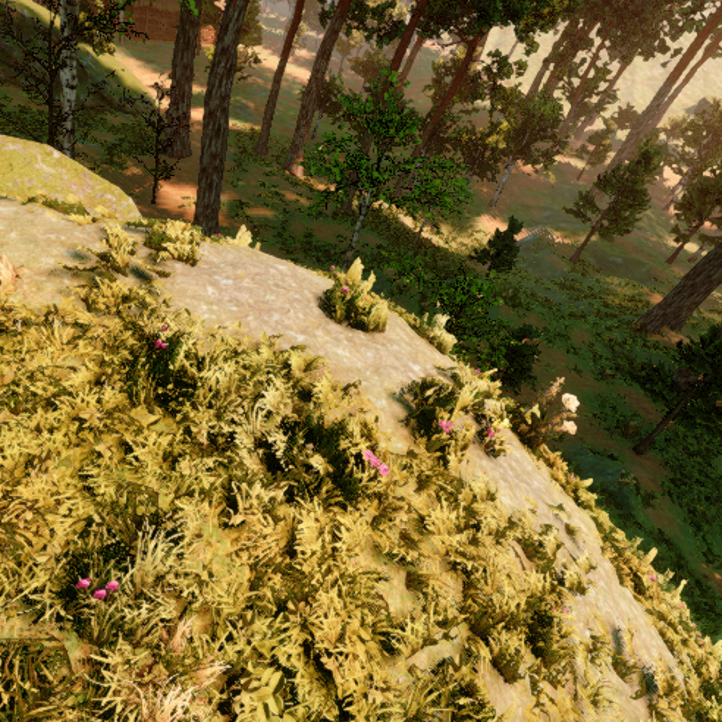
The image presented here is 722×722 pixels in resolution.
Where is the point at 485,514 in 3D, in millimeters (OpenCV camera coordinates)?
(900, 1104, 3607)

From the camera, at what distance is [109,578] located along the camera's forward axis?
7.11 feet

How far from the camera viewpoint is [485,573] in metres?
3.40

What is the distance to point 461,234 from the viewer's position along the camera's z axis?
36.9 m

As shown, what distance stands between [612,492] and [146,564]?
15.8 meters

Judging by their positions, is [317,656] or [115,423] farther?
[115,423]

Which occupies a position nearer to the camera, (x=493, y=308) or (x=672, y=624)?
(x=672, y=624)

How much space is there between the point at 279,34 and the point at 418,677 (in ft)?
290

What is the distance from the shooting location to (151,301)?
366cm

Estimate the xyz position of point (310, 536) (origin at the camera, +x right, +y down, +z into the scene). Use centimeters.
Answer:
(-30, 99, 280)

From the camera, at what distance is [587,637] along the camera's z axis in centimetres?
364

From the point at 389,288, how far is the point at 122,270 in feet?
55.9

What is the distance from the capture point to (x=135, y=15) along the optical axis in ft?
142

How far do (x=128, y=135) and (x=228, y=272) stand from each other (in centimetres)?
2691

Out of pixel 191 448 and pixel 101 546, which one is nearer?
pixel 101 546

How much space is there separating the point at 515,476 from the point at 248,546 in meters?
2.74

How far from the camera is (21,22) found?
83.8 ft

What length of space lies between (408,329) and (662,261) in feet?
126

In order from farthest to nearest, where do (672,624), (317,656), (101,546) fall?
(672,624) > (317,656) > (101,546)

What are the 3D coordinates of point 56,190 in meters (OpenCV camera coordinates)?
(-4.80, -2.70, 6.97)

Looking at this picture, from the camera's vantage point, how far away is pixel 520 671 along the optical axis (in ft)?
10.1

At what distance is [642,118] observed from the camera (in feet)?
134

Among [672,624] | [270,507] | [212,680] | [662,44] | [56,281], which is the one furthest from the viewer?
[662,44]
